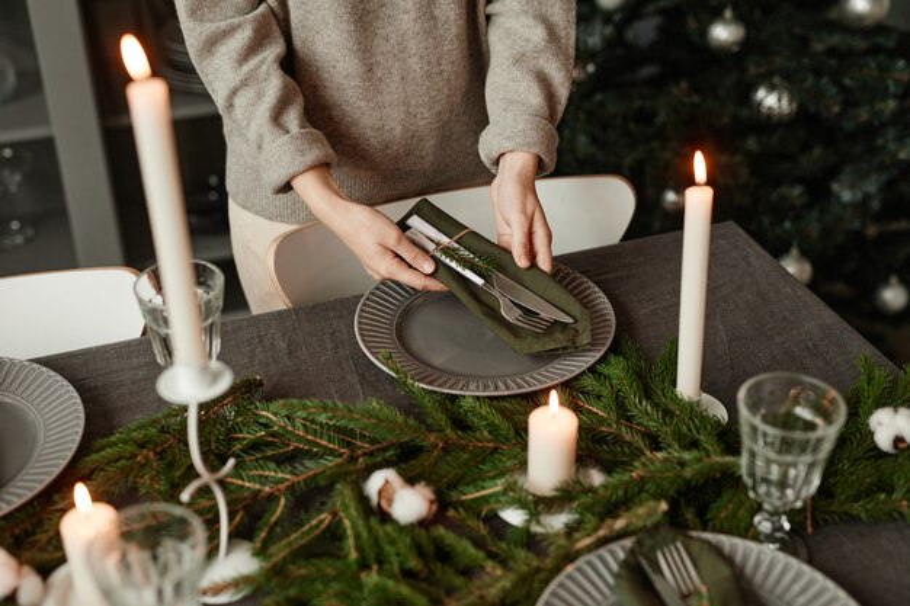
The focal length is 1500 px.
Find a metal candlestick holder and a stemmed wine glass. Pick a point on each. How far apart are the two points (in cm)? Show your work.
Metal candlestick holder: pixel (194, 396), depth: about 114.5 cm
Stemmed wine glass: pixel (785, 446), depth: about 123.1 cm
Gap across the image: about 47.3 cm
Depth gap = 123.1 - 114.5 = 8.6 cm
Distance = sqrt(gap across the image^2 + depth gap^2) = sqrt(47.3^2 + 8.6^2) = 48.1 cm
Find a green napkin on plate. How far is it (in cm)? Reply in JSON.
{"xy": [519, 275], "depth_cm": 163.4}
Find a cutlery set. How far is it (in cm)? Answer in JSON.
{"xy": [493, 284], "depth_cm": 161.2}
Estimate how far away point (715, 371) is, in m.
1.545
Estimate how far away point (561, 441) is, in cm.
131.3
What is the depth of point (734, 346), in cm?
158.5
